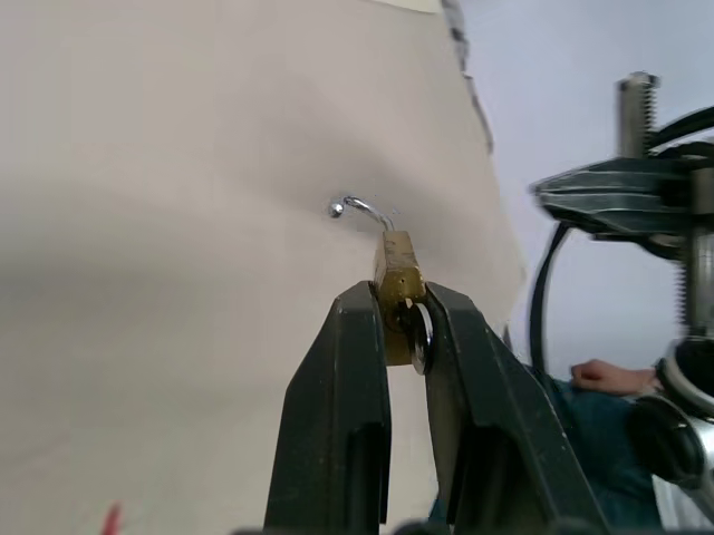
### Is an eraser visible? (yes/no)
no

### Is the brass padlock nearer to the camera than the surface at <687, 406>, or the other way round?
the brass padlock

